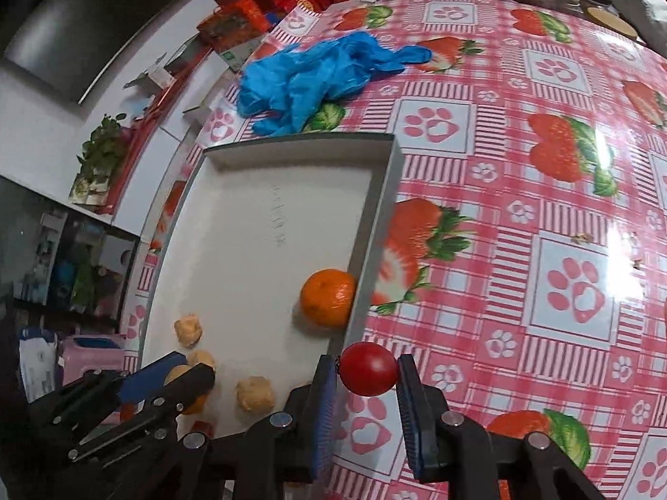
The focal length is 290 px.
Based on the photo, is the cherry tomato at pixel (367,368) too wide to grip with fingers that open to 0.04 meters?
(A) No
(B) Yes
(A)
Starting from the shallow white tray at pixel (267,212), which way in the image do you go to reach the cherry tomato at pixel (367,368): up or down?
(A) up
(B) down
(B)
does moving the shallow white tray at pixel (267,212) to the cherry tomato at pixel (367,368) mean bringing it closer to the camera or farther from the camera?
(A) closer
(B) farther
(A)
